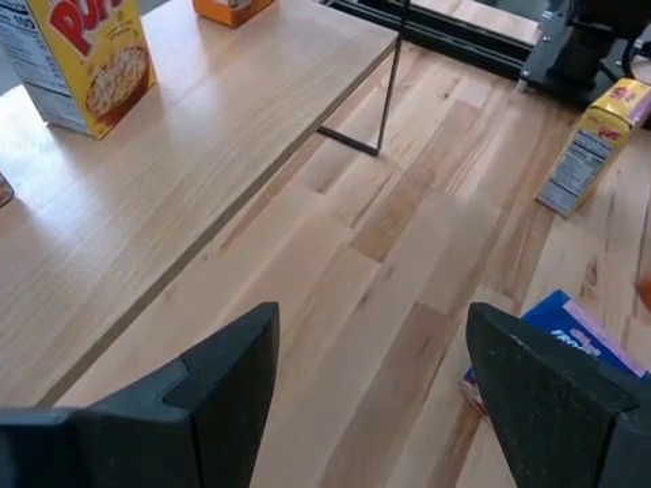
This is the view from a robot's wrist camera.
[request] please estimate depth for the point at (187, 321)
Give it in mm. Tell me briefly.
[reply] Measured from the camera, the point at (187, 321) is 379 mm away.
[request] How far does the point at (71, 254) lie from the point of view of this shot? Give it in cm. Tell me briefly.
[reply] Along the camera's viewing axis, the point at (71, 254) is 24.0 cm out.
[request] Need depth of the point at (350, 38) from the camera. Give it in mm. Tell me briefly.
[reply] The distance between the lens and the point at (350, 38) is 381 mm.
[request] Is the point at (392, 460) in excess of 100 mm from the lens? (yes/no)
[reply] Yes.
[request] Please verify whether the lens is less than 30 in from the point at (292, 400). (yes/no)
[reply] Yes.
